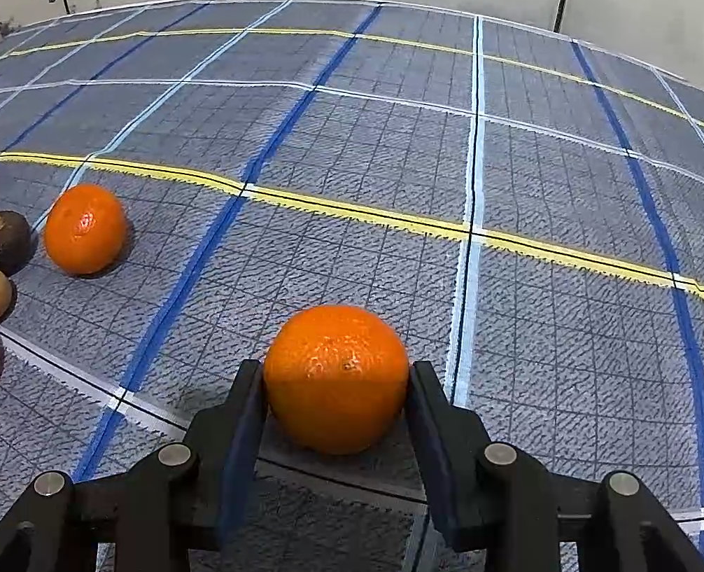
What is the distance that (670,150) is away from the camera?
233mm

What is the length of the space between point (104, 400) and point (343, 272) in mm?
99

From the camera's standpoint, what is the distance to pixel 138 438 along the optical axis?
0.118 metres

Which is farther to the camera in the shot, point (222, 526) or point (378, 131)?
point (378, 131)

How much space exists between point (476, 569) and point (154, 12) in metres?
0.582

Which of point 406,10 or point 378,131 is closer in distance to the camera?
point 378,131

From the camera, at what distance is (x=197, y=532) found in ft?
0.208

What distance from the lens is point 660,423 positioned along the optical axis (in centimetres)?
12.0

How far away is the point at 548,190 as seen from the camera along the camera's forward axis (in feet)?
0.643

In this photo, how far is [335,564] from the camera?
99 millimetres

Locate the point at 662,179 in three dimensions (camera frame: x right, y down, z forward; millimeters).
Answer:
(193, -62, 210)

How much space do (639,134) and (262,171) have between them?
0.256m

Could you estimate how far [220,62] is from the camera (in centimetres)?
28.7

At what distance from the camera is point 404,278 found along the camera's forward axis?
0.160 m

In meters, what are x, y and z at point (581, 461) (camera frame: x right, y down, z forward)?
(0.074, 0.057, 0.116)

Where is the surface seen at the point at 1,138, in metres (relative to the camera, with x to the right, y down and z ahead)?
(-0.273, -0.111, 0.237)

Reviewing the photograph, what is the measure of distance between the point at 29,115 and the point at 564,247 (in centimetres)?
38.5

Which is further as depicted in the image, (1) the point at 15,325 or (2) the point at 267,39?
(2) the point at 267,39

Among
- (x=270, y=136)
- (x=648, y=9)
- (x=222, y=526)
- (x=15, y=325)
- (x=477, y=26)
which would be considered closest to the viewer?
(x=222, y=526)

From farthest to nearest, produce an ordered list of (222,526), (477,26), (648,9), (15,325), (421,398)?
1. (648,9)
2. (477,26)
3. (15,325)
4. (421,398)
5. (222,526)

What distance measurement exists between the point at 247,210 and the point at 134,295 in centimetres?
6.1

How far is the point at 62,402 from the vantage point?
0.402ft

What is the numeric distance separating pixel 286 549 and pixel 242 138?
0.195 m
